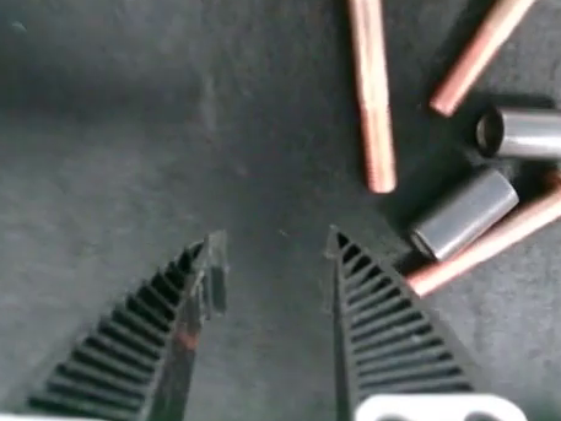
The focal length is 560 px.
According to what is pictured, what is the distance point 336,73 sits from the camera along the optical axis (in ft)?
0.555

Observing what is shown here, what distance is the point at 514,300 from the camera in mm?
195

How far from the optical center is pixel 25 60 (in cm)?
15.3

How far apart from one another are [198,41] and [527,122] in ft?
0.338

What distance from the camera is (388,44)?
6.71 inches

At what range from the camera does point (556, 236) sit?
0.192 m

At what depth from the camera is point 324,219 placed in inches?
6.99

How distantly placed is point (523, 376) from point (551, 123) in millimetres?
89

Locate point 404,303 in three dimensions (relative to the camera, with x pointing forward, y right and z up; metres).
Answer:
(0.103, 0.022, -0.017)

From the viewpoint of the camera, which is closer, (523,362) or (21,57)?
(21,57)

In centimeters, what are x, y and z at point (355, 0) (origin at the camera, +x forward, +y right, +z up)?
(15.9, 2.2, 6.1)

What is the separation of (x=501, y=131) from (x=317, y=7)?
6.8 cm

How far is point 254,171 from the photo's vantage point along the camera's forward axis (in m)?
0.171

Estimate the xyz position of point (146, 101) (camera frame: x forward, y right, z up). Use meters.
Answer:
(0.161, -0.039, 0.032)

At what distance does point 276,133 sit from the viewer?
170 millimetres

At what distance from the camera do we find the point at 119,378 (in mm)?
90

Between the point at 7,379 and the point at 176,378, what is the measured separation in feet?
0.320

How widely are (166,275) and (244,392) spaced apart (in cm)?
8.4

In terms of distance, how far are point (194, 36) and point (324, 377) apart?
11.7 cm
